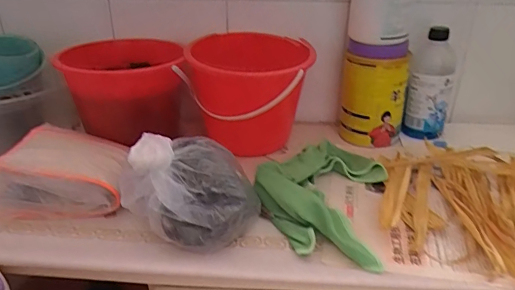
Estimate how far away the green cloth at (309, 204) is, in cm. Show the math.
Edge pixels: (254, 176), (387, 176)
Real size ≈ 16.6 cm
Size in pixels = 387 − 254 = 133 px
Focal length ≈ 410 px
Depth = focal length × real size / size in pixels = 410 × 16.6 / 133 = 51.2 cm
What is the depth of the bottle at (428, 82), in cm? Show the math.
Edge pixels: (439, 25), (422, 139)
Real size ≈ 18.6 cm
Size in pixels = √((439 − 422)² + (139 − 25)²) = 115 px
Depth = focal length × real size / size in pixels = 410 × 18.6 / 115 = 66.3 cm
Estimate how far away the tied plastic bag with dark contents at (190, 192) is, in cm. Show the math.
Edge pixels: (120, 198), (259, 199)
Real size ≈ 15.7 cm
Size in pixels = √((259 − 120)² + (199 − 198)²) = 139 px
Depth = focal length × real size / size in pixels = 410 × 15.7 / 139 = 46.3 cm
